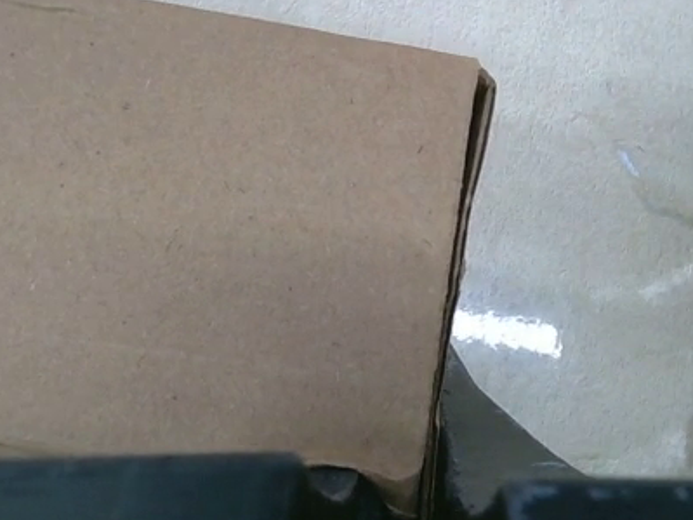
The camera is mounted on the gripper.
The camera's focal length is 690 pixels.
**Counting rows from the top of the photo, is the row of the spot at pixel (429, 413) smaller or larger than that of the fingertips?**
Larger

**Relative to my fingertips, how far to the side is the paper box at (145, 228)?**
Left by 0.030 m

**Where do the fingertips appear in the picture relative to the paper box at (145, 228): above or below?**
Below

